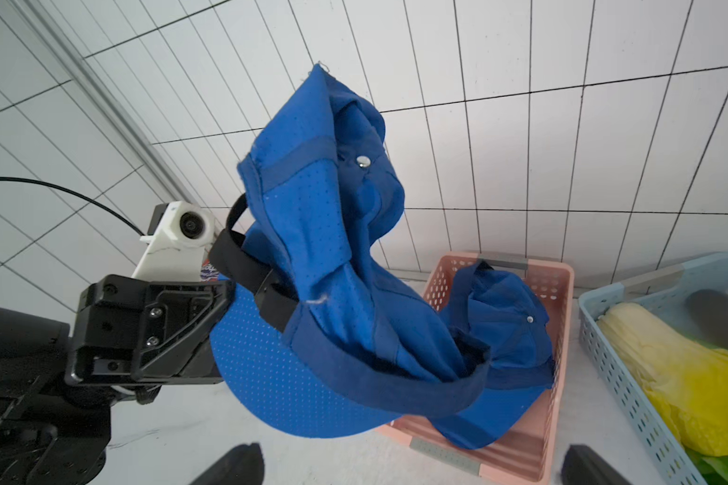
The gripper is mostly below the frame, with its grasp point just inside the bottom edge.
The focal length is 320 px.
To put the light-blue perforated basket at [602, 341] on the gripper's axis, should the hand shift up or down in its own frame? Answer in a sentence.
To aim directly at the light-blue perforated basket at [602, 341], the end effector must shift, in its own frame, down.
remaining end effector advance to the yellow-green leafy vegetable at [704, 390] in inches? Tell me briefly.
About 6.8 in.
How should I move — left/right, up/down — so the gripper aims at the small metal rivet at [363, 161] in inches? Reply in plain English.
1.0 in to the left and 2.6 in up, then it's aligned.
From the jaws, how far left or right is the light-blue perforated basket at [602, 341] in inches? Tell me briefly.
Looks like 9.3 in to the right.
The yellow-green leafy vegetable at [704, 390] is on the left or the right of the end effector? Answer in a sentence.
Pretty sure it's right.
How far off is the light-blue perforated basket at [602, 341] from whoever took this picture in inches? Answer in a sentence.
It's 15.4 in away.
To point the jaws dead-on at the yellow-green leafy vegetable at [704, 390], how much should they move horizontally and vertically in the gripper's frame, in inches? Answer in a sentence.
The sideways and vertical offset from the gripper's axis to the yellow-green leafy vegetable at [704, 390] is 11.4 in to the right and 5.5 in down.
